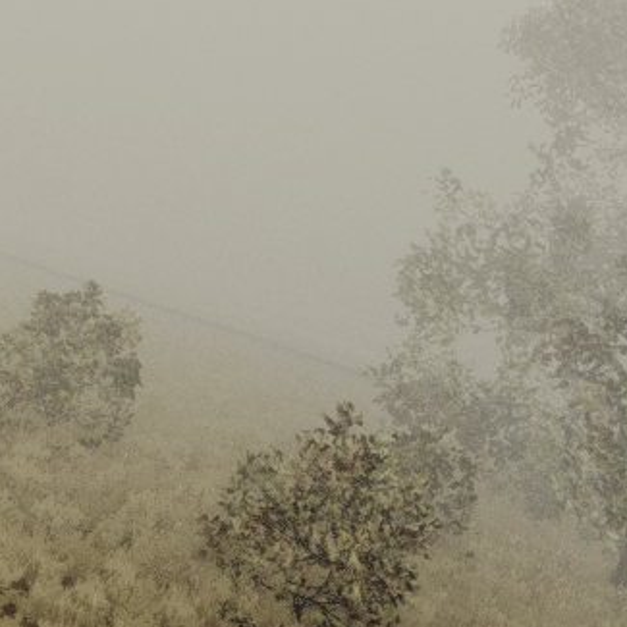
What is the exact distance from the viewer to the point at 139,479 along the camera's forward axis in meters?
11.7

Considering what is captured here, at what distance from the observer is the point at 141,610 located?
27.3ft

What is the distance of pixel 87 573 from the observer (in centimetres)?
894

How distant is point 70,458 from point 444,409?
10.2 m

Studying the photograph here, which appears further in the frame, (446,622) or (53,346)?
(53,346)

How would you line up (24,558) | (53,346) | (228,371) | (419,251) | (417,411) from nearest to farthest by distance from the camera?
(24,558)
(53,346)
(419,251)
(417,411)
(228,371)

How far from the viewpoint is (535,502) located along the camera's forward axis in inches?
836

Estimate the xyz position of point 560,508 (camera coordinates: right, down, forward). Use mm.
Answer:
(4732, 3632, 12766)

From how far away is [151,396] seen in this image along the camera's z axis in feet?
62.4

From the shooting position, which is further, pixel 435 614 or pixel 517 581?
pixel 517 581

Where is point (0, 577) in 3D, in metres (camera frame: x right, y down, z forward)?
(-3.64, 2.99, 7.54)

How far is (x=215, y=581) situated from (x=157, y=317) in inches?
1084

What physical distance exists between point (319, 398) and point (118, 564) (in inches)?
775

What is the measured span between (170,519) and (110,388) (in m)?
3.21

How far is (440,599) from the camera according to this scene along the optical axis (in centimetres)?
1179

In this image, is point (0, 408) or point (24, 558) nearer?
point (24, 558)

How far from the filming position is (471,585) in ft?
42.0

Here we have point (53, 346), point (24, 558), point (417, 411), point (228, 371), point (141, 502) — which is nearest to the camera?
point (24, 558)
